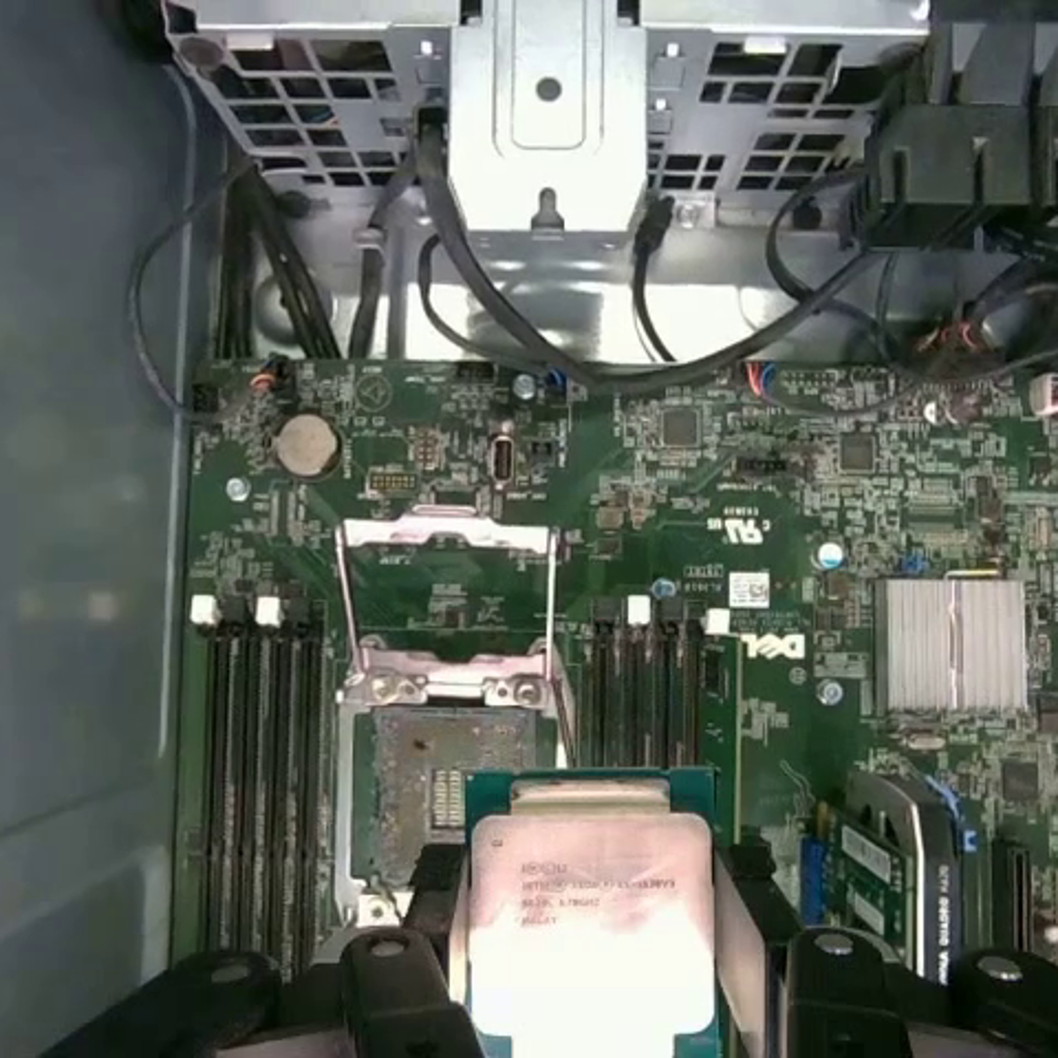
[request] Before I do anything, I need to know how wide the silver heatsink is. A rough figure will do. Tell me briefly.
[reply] roughly 5 centimetres
